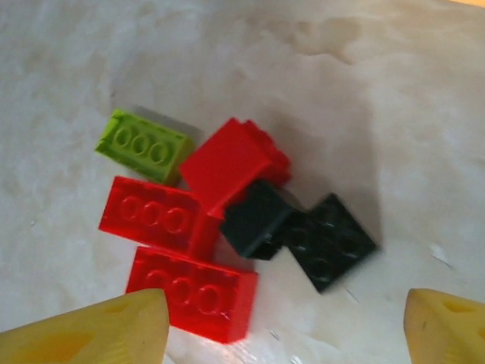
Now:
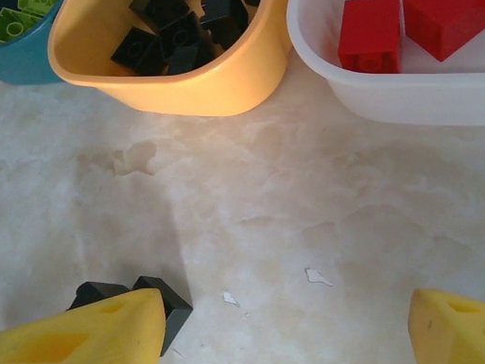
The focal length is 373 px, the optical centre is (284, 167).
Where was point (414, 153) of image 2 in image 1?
out of view
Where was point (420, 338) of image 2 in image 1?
on the gripper
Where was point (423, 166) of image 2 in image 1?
out of view
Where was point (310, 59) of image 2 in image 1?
out of view
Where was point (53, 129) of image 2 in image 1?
out of view
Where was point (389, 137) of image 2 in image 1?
out of view
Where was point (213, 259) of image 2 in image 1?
[424, 197]
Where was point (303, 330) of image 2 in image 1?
out of view
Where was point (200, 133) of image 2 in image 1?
[432, 25]
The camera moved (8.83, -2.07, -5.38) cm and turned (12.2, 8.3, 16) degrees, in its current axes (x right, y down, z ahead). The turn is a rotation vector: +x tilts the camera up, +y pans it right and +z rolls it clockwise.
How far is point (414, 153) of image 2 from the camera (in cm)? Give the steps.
Match in image 1: out of view, so can't triangulate
Depth ≈ 20.7 cm
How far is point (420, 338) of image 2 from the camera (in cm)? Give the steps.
Match in image 1: it moves with the camera, so can't triangulate
Depth ≈ 8.7 cm
